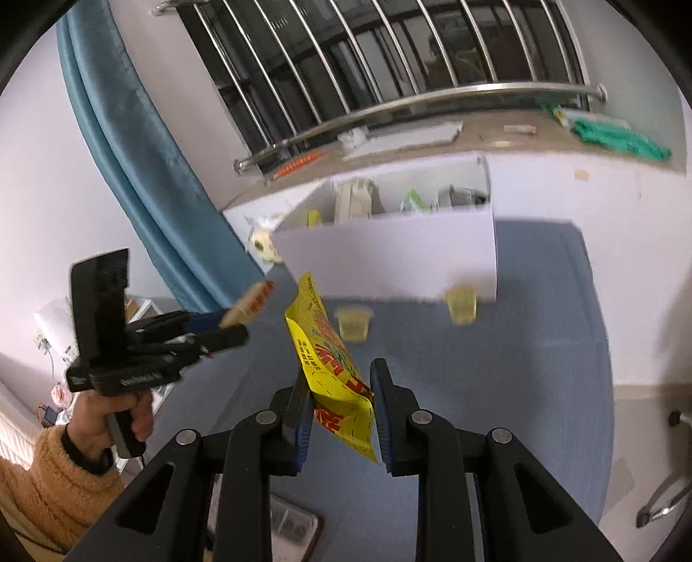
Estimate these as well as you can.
Depth comparison of the point at (x=302, y=202) and the point at (x=559, y=262): the farther is the point at (x=302, y=202).
The point at (x=559, y=262) lies at a distance from the point at (x=155, y=164) of about 88.7cm.
The distance between the lens and the point at (x=398, y=452) is 6.2cm.
The distance of the point at (x=302, y=202) from the point at (x=398, y=452) is about 41.2cm.
The point at (x=272, y=455) and the point at (x=546, y=282) are 34.1cm apart.
The point at (x=408, y=230) sits 25.6cm from the camera.
For the point at (x=546, y=282) versus the point at (x=272, y=455), closer to the camera is the point at (x=272, y=455).
